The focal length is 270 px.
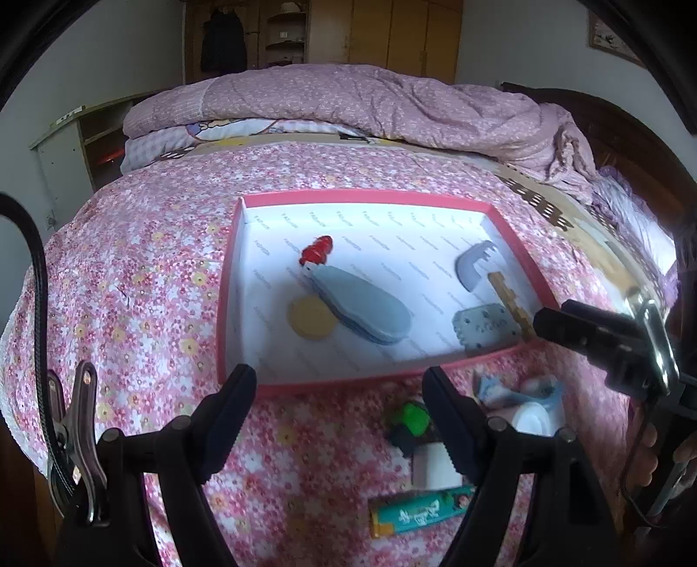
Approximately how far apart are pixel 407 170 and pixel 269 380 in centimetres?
44.0

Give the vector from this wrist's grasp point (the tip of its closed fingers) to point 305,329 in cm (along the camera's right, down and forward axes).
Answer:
(-2.1, -1.4, 4.6)

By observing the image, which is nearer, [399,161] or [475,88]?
[399,161]

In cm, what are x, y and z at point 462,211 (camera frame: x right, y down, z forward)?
(14.7, -10.1, 27.8)

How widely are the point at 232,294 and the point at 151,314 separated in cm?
8.0

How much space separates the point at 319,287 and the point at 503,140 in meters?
0.738

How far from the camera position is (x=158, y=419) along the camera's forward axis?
13.8 cm

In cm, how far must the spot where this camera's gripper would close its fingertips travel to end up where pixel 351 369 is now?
4.8

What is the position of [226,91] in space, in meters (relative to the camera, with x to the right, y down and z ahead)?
(-0.306, -0.571, 0.529)

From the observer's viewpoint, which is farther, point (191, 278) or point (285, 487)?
point (191, 278)

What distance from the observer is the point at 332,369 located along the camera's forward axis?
174 millimetres

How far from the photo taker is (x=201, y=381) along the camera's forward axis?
159mm

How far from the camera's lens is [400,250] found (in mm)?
245

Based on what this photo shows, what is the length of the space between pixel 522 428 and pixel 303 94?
80.4 cm

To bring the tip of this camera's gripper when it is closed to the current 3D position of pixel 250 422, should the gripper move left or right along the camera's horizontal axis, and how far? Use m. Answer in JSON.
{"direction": "left", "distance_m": 0.054}

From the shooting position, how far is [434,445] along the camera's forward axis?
0.428 ft

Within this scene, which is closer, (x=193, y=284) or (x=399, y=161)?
(x=193, y=284)

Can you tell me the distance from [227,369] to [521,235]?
0.367 meters

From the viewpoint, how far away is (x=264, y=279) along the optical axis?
0.209m

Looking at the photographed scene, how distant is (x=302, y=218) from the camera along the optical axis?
0.254 metres

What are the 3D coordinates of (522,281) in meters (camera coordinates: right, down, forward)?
(0.199, -0.018, 0.237)

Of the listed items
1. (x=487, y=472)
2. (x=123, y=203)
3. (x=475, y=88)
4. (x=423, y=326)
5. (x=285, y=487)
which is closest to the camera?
(x=487, y=472)

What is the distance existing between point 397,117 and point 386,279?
2.077 feet

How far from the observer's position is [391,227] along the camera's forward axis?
265 mm

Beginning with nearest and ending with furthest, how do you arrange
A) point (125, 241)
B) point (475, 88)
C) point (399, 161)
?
point (125, 241), point (399, 161), point (475, 88)

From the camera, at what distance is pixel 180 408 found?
144 millimetres

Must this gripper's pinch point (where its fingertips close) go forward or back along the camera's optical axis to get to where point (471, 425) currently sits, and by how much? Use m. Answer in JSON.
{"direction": "back", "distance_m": 0.061}
